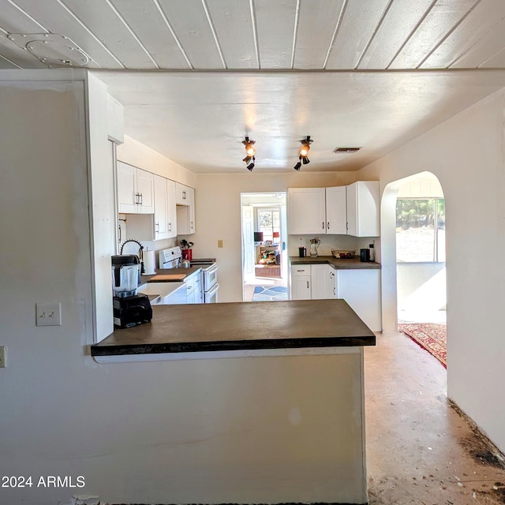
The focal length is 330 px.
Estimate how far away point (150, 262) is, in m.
4.07
